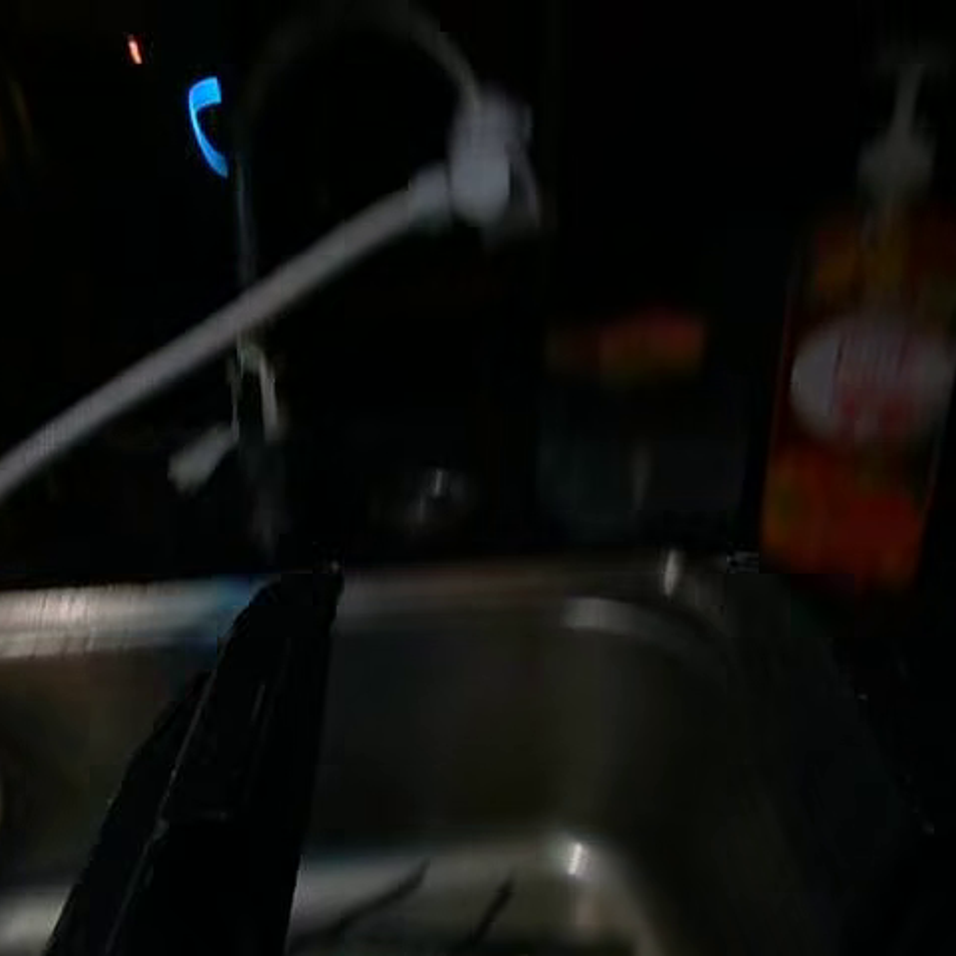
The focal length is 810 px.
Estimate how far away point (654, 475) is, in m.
0.52
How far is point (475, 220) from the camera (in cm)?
37.0
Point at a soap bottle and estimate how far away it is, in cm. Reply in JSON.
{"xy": [881, 289], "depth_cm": 40.7}
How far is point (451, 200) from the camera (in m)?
0.36
